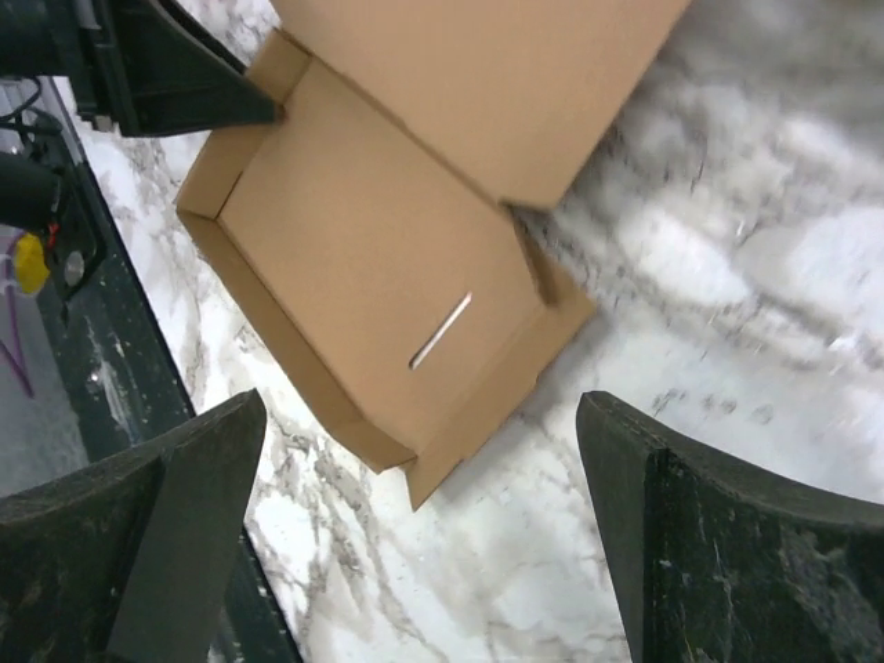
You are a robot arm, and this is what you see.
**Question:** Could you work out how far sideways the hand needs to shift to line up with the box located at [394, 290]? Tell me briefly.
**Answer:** Probably 1.9 centimetres left.

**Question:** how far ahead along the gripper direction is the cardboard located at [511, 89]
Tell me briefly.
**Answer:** 13.8 centimetres or so.

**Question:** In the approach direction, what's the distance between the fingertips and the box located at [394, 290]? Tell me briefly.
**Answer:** 12.6 centimetres in the pointing direction.

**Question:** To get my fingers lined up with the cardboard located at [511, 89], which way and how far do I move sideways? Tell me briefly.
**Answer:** Approximately 3.7 centimetres right.

